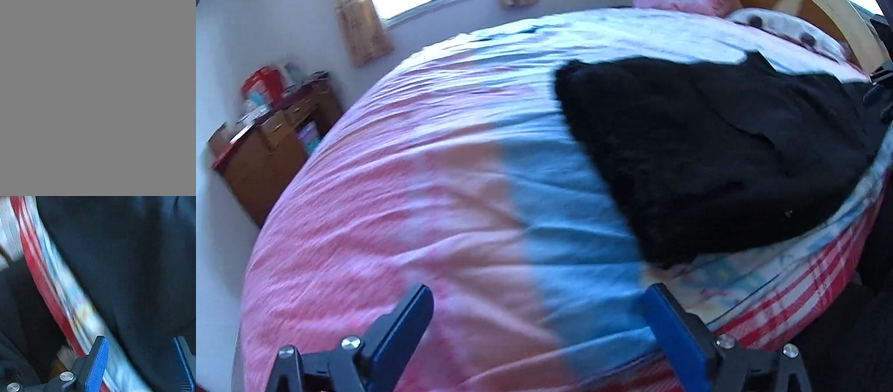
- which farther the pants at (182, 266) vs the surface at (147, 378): the pants at (182, 266)
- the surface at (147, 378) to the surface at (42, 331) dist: 21 cm
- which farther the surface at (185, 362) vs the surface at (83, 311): the surface at (83, 311)
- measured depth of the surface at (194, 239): 18 cm
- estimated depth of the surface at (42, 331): 31 cm
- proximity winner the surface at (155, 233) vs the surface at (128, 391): the surface at (128, 391)
